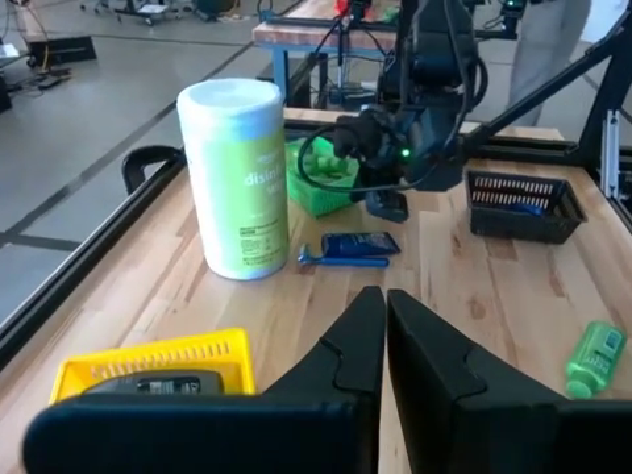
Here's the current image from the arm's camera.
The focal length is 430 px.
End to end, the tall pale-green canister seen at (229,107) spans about 226 millimeters.
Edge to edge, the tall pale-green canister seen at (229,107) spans 99 millimeters.
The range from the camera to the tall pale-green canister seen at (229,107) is 406 millimeters.
